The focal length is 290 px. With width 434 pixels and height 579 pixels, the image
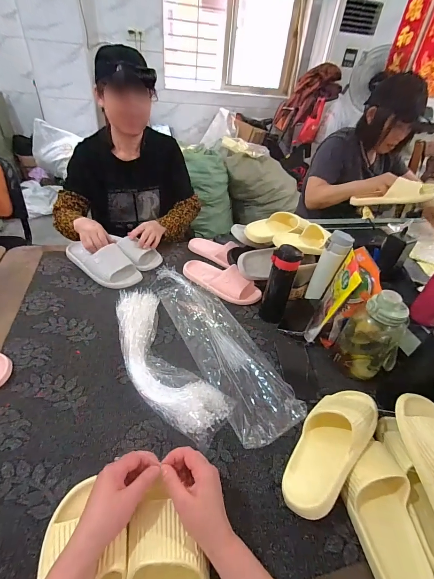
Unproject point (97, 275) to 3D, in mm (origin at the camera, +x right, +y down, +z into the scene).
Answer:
(-341, -41, 818)

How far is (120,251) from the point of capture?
877mm

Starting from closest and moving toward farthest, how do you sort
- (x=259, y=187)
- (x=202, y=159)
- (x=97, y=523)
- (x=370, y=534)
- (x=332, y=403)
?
(x=97, y=523) → (x=370, y=534) → (x=332, y=403) → (x=202, y=159) → (x=259, y=187)

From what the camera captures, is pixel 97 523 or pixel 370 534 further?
pixel 370 534

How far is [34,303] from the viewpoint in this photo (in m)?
0.74

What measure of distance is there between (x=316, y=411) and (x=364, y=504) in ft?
0.47

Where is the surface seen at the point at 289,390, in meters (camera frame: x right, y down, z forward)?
(0.153, 0.213, 0.604)

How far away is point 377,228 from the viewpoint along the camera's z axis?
41.45 inches

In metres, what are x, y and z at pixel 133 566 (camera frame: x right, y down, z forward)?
(-0.100, 0.333, 0.345)

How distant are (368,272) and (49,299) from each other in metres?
0.82

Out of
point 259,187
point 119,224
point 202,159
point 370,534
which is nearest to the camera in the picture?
point 370,534

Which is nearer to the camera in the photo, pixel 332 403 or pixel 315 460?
pixel 315 460

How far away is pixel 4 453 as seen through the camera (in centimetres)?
47.6

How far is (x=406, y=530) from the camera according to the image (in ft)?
1.40

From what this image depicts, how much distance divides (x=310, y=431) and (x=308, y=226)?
0.58 metres

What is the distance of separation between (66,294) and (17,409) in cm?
33.0

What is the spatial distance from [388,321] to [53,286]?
2.723 ft

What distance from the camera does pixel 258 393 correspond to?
609 mm

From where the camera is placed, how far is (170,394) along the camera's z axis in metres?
0.56

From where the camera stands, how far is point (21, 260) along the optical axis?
2.860ft

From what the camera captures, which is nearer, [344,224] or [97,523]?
[97,523]

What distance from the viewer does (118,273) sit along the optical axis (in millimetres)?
833

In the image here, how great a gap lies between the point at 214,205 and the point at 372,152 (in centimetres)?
116.4
